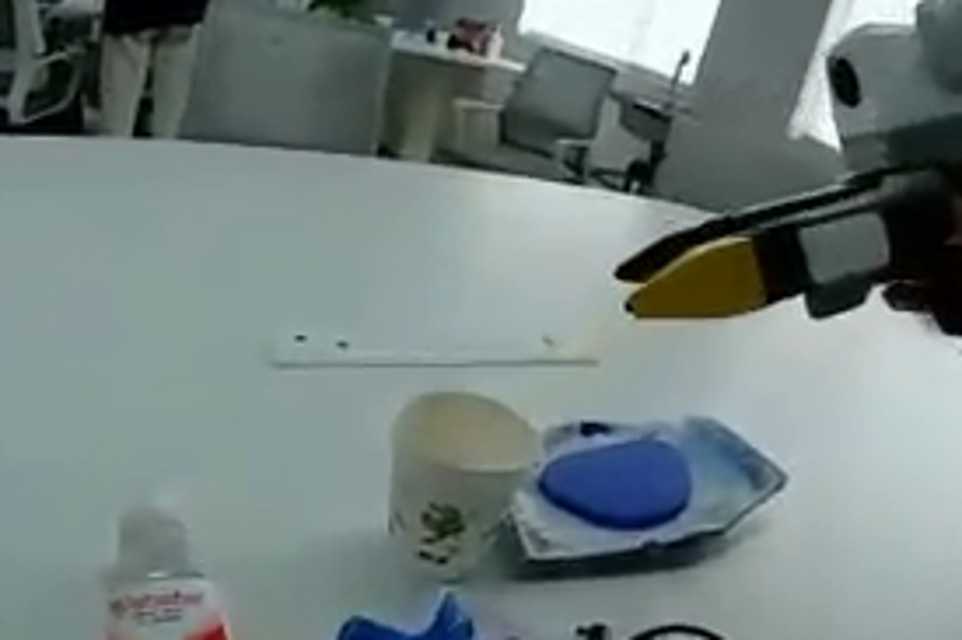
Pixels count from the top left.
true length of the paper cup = 8.9 cm
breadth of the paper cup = 6.1 cm
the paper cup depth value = 33.7 cm
